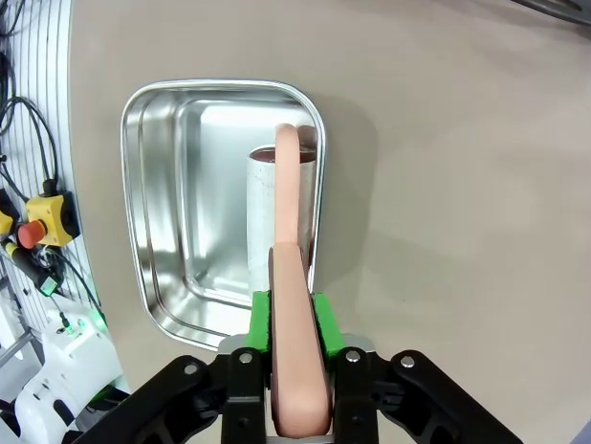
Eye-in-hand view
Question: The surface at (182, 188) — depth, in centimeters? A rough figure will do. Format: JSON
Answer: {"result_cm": 26}

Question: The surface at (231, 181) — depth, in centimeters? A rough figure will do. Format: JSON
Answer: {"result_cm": 25}

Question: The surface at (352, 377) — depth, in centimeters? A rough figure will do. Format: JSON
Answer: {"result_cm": 9}

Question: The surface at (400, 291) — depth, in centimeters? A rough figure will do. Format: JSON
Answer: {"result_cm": 25}

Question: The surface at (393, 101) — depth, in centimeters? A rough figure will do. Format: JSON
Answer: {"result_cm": 20}

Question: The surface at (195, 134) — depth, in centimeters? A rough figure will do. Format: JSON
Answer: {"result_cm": 24}

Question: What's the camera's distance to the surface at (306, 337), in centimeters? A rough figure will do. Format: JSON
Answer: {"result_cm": 11}

